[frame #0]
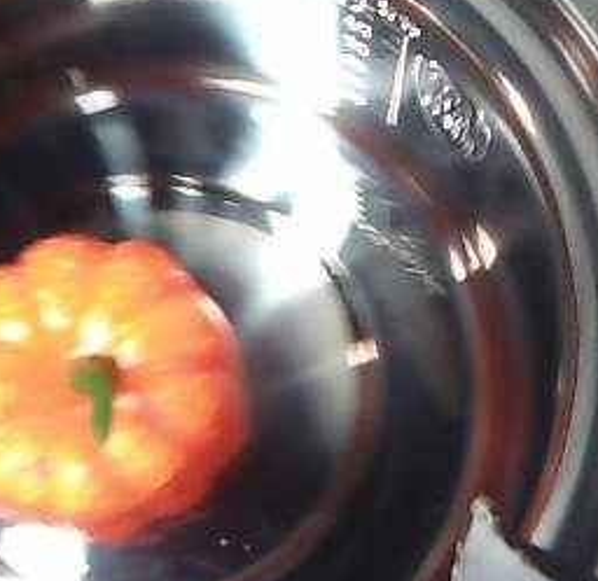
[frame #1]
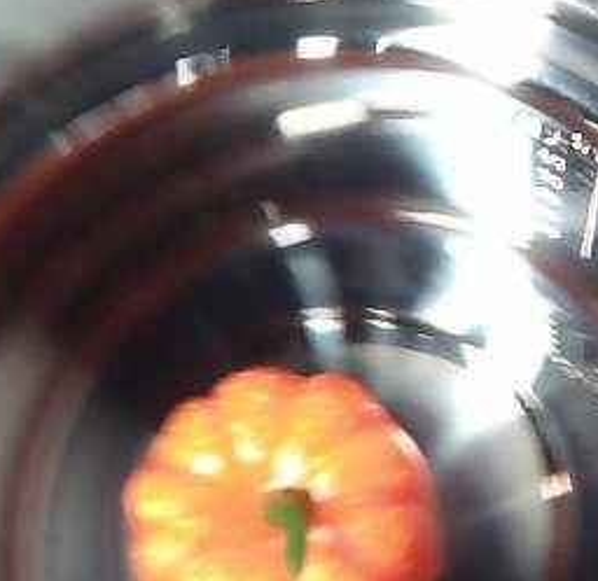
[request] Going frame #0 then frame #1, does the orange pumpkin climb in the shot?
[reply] No
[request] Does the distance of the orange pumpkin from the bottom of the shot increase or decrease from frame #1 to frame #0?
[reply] Increase
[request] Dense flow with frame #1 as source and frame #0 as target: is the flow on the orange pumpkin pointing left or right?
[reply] Left
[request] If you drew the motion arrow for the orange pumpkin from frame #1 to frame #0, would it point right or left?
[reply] Left
